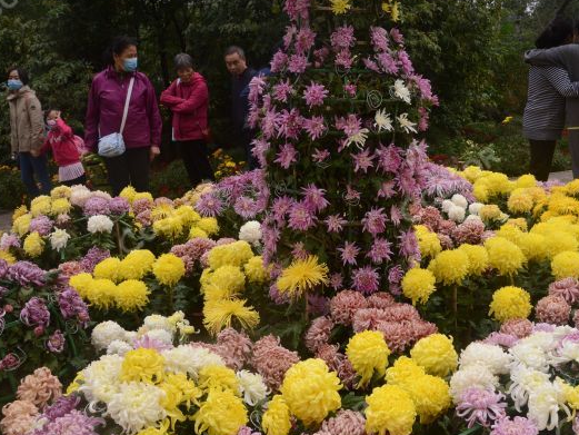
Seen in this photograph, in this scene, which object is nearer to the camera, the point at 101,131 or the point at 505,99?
the point at 101,131

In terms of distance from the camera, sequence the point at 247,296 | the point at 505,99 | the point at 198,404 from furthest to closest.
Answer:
1. the point at 505,99
2. the point at 247,296
3. the point at 198,404

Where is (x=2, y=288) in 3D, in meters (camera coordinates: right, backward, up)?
(-1.06, -2.48, -0.26)

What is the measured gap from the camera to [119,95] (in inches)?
228

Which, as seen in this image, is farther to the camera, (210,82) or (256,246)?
(210,82)

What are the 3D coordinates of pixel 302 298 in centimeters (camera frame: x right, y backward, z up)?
(6, -275, -35)

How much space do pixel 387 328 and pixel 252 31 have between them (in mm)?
8016

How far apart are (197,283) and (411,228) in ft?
4.22

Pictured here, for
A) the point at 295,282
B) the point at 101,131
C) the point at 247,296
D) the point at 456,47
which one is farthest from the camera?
the point at 456,47

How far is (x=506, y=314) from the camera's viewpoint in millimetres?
2497

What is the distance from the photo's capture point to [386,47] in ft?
8.53

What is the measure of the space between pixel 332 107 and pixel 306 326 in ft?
2.96

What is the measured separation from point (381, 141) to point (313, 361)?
1.04 meters

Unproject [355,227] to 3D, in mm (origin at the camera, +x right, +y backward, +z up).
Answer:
(278, -2686, -42)

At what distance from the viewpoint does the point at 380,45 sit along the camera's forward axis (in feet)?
8.49

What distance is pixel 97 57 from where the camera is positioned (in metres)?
11.9

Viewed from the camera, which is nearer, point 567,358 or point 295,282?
point 567,358

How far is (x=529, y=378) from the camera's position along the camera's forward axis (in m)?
1.78

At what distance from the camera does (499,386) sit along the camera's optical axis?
187 cm

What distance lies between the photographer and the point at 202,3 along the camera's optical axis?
10.8 metres

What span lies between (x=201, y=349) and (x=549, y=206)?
2369mm

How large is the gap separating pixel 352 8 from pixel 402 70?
33 cm

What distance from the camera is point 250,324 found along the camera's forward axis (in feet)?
8.59
